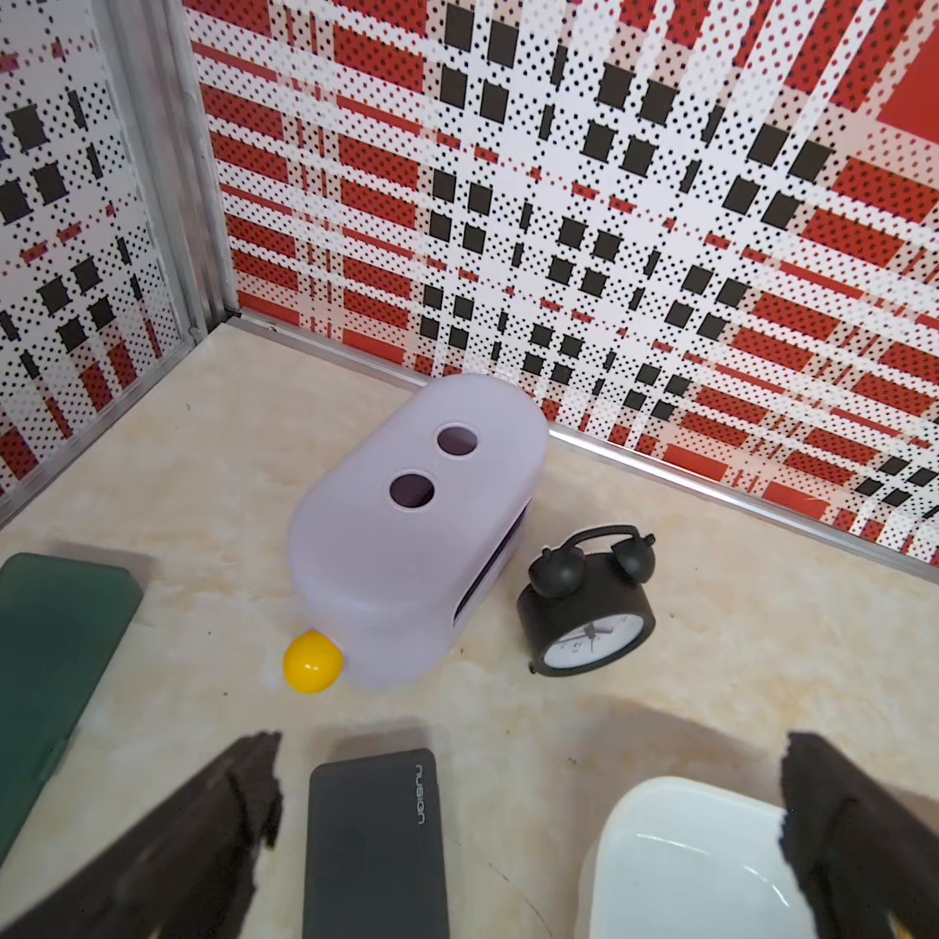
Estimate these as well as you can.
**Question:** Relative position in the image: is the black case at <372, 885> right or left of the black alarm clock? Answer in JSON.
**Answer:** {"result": "left"}

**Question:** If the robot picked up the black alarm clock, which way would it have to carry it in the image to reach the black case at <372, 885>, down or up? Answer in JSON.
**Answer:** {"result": "down"}

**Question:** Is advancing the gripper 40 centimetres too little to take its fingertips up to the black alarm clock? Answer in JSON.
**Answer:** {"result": false}

